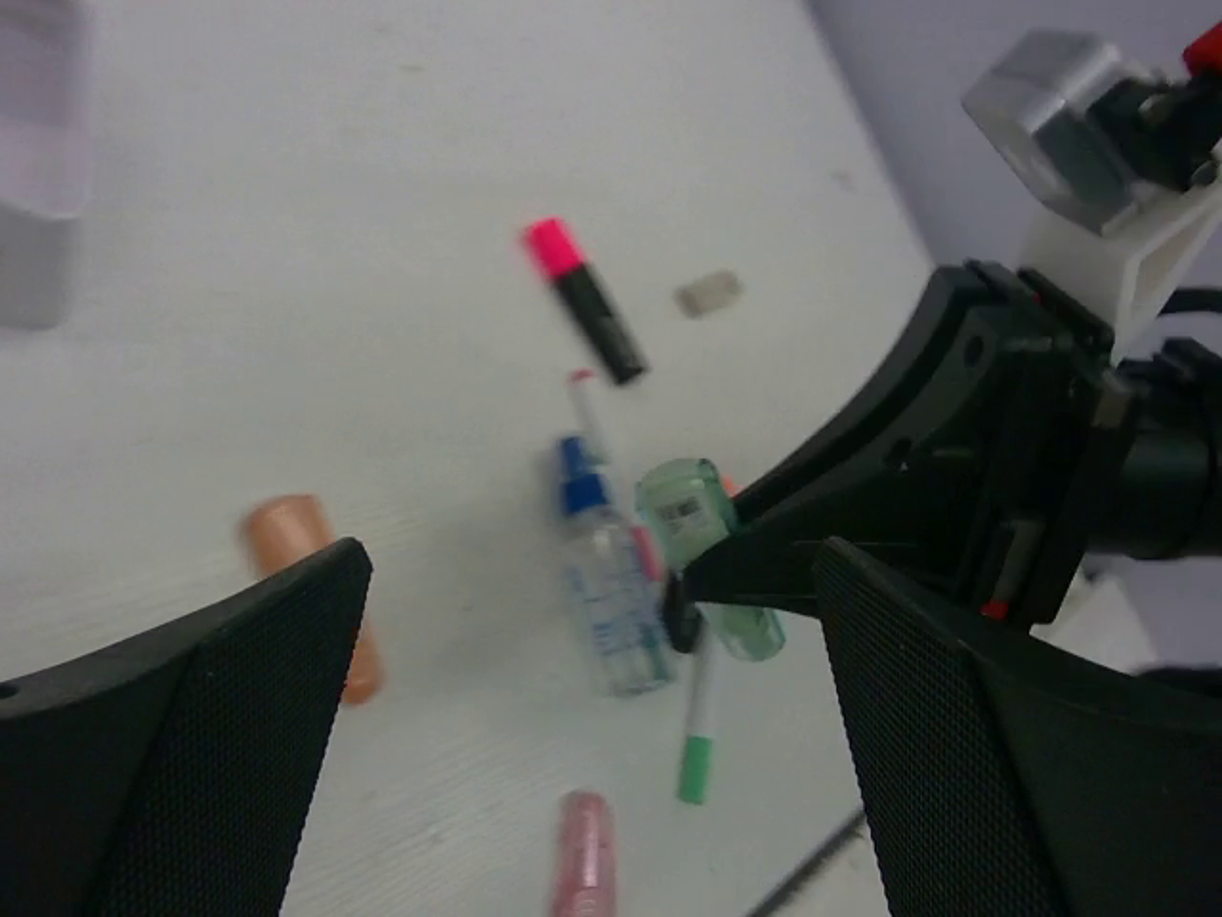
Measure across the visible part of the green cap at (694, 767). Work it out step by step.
Actual size ~ 3.2 cm
Edge pixels: (689, 803), (700, 735)
Apparent size = sqrt((700 - 689)**2 + (803 - 735)**2) = 69 px
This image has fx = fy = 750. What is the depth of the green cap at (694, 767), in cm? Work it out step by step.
Depth = focal length * actual size / apparent size = 750 * 3.2 / 69 = 34.8 cm
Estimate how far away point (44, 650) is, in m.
0.24
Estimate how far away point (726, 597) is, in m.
0.24
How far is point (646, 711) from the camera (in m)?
0.37
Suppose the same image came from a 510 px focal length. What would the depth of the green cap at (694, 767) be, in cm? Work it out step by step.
Depth = focal length * actual size / apparent size = 510 * 3.2 / 69 = 23.7 cm
